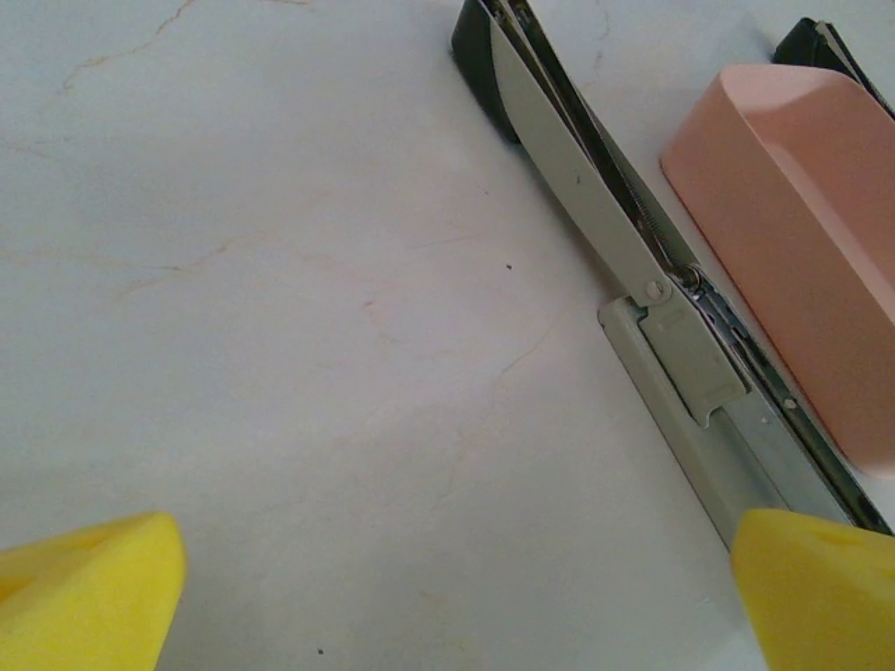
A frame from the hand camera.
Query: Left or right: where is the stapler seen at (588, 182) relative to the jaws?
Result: right
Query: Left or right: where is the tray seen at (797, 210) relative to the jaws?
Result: right
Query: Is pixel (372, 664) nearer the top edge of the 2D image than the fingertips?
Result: no
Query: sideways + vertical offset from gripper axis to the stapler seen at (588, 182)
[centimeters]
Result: right by 5 centimeters / up by 4 centimeters
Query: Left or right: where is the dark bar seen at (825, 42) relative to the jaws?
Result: right
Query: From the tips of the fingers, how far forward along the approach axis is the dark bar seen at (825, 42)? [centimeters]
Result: approximately 32 centimeters
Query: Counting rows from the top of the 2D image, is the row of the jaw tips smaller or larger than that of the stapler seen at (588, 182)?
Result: larger
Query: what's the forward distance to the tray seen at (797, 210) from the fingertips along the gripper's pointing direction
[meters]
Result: approximately 0.13 meters
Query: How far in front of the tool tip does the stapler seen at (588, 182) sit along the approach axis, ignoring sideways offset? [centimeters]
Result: approximately 12 centimeters
